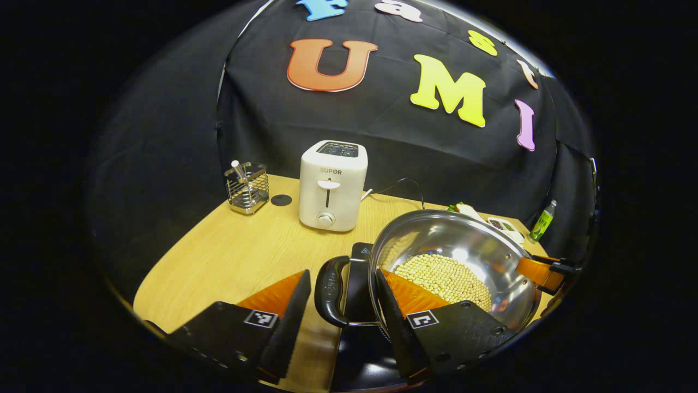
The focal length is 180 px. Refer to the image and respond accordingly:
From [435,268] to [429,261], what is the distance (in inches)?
0.57

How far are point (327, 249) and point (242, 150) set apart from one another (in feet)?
1.719

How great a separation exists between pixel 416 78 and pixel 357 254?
0.669 meters

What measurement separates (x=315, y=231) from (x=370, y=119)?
1.452ft

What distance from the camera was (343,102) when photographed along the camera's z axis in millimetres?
490

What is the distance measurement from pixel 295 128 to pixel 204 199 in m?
0.453

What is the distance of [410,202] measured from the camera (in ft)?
1.808

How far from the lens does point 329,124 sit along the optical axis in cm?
52.1

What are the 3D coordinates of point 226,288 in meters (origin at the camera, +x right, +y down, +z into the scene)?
(-0.173, 0.144, 0.172)

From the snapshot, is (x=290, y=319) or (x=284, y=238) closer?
(x=290, y=319)

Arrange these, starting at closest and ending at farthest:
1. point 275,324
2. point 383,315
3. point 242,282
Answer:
point 275,324 → point 383,315 → point 242,282

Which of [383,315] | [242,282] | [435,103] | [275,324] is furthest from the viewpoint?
[435,103]

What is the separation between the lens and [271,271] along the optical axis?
22.8 cm

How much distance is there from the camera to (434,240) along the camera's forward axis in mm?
221

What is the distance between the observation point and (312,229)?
34.0 centimetres

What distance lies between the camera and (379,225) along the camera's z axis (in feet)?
1.311

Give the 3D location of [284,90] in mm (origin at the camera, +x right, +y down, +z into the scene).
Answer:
(-210, -415, 447)

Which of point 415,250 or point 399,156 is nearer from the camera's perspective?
point 415,250

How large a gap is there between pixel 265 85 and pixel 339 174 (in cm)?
50.2

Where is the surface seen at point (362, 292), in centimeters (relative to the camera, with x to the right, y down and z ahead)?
(1.8, 12.6, 18.1)

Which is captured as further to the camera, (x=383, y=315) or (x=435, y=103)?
(x=435, y=103)

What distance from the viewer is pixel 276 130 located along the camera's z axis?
1.690 feet

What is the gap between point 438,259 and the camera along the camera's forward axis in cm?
21.0
